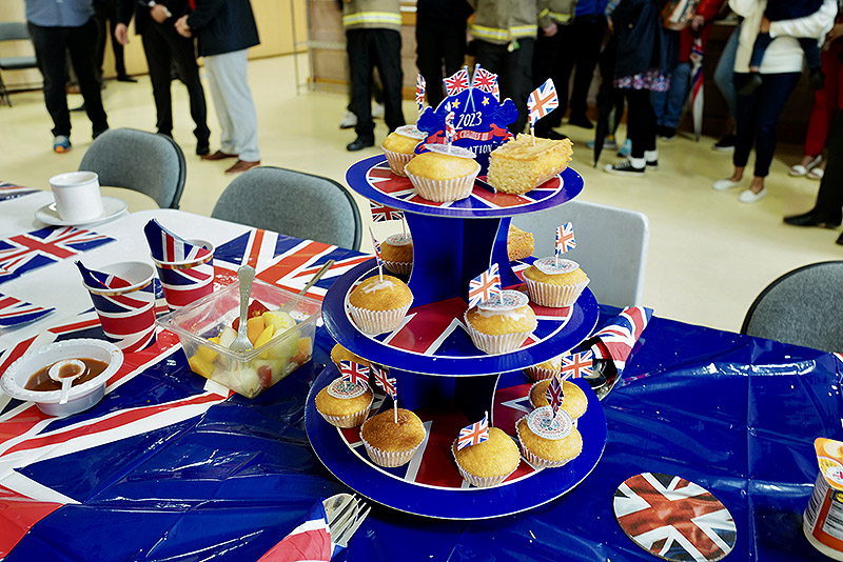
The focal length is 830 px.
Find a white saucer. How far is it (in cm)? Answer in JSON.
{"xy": [106, 215], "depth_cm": 126.6}
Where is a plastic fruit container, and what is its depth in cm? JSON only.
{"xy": [269, 346], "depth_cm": 88.3}
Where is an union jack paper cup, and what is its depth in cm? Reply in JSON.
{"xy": [128, 306], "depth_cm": 94.3}
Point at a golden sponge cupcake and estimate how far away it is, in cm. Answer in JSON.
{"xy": [443, 173], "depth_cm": 73.0}
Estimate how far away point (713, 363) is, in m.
0.96
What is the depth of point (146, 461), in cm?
82.6
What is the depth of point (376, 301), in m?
0.77
